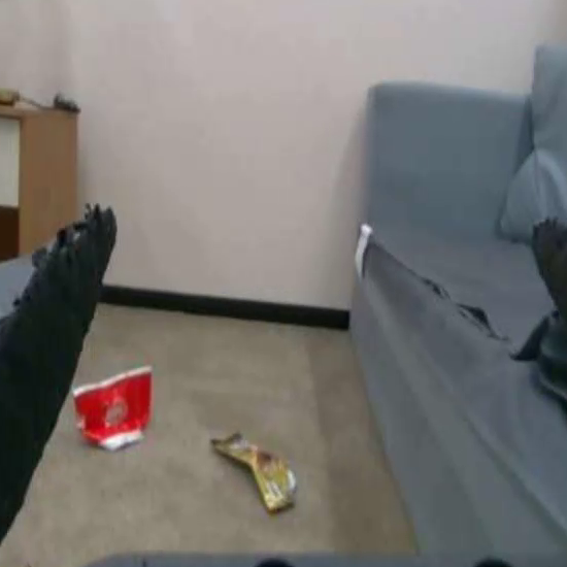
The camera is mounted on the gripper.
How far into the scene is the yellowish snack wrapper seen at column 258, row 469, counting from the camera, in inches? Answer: 34.8 in
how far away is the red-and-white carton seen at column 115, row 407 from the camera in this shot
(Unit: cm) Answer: 94.8 cm
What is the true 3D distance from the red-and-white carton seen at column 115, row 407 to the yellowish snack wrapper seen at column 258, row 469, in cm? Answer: 28.7 cm
